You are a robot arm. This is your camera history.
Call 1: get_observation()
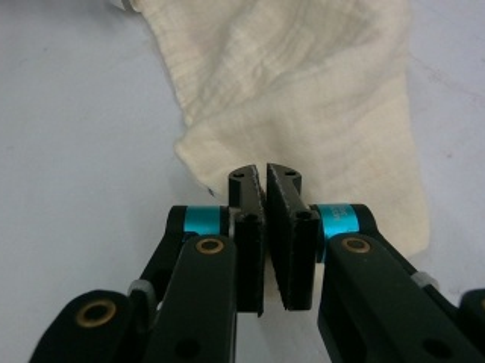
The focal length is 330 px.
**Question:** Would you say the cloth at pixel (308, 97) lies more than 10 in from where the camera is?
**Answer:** Nope.

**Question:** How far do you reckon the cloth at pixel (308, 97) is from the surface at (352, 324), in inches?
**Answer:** Around 4.2 in.

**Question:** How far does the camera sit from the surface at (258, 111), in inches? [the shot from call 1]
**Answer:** Around 5.7 in.

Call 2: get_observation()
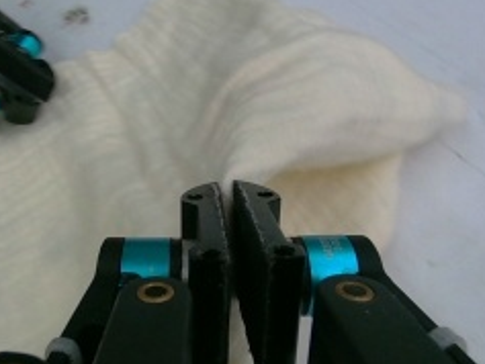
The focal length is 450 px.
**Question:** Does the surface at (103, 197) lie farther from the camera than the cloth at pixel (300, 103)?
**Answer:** Yep.

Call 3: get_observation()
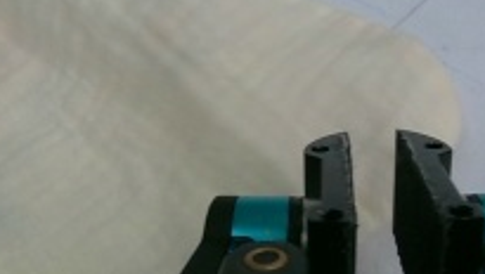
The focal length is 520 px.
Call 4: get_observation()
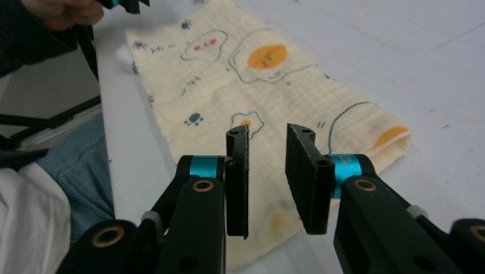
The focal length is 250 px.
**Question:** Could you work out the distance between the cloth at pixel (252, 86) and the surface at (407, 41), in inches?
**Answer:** Around 5.4 in.

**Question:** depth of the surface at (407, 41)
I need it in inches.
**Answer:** Around 8.3 in.

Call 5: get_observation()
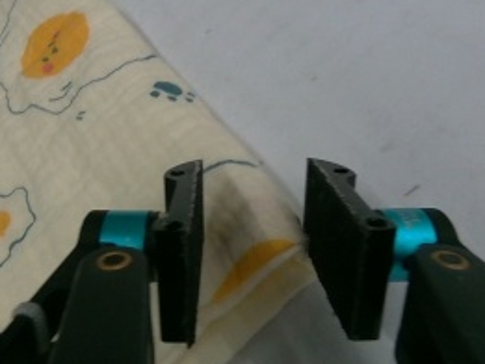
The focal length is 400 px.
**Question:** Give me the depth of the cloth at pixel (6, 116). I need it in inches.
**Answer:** Around 6.3 in.

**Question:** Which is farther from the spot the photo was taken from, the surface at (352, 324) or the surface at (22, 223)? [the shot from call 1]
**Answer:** The surface at (22, 223).

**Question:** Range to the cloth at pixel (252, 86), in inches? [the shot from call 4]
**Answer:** Around 8.5 in.

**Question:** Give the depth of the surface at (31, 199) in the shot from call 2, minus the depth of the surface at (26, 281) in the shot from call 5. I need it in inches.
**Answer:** 3.0 in.

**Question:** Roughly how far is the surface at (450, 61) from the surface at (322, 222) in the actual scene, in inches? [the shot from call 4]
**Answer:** Around 7.5 in.

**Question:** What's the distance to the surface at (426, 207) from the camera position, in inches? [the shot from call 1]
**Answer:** Around 5.1 in.

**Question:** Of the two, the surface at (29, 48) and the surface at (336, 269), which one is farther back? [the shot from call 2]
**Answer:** The surface at (29, 48).

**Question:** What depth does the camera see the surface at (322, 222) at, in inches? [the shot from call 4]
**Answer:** Around 3.1 in.

